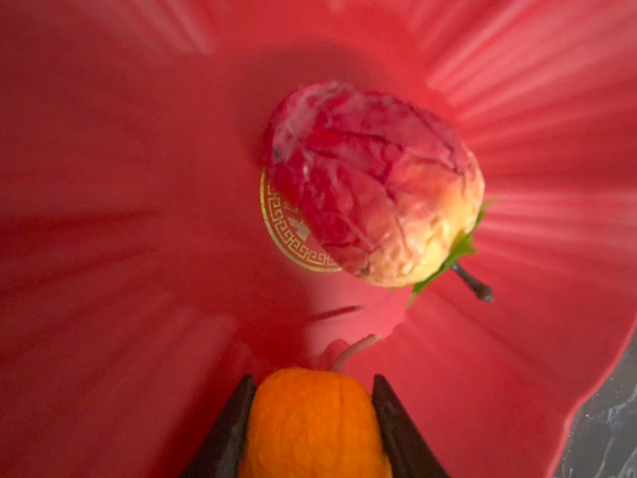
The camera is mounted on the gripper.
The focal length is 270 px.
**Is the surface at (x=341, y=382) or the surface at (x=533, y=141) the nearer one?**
the surface at (x=341, y=382)

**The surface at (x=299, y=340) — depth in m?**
0.112 metres

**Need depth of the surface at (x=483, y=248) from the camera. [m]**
0.136 metres

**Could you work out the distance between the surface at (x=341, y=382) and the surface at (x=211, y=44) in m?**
0.106 metres

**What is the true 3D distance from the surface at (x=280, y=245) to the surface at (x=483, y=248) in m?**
0.103 metres

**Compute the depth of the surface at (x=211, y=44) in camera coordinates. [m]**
0.085 metres

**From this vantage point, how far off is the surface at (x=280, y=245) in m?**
0.104 metres

